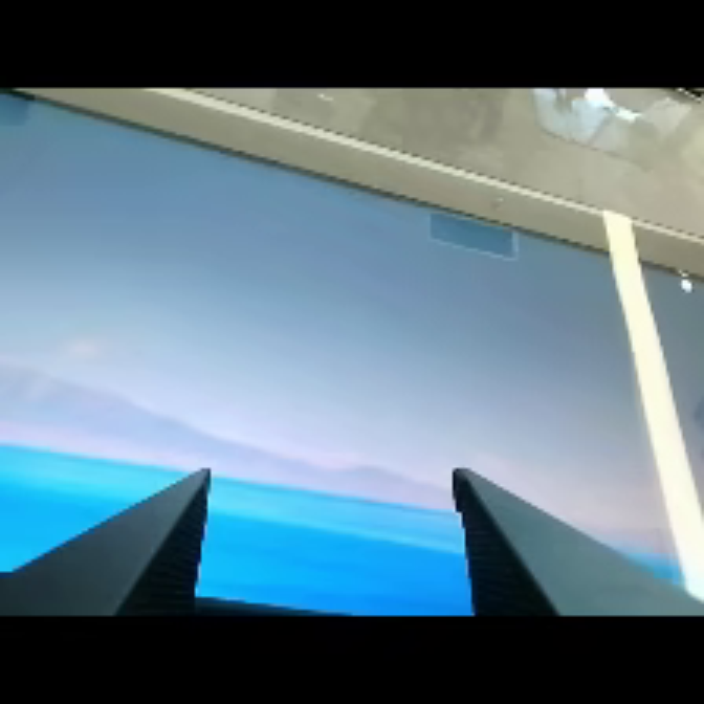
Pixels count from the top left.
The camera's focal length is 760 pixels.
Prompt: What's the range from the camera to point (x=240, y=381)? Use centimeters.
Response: ~68.1 cm

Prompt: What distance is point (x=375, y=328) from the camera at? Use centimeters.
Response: ~75.8 cm

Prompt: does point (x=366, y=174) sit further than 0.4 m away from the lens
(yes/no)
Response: Yes

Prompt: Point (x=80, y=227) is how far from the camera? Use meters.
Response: ~0.734 m

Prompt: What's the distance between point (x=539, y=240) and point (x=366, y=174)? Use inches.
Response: ~8.7 in

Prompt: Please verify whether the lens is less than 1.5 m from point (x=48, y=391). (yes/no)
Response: Yes

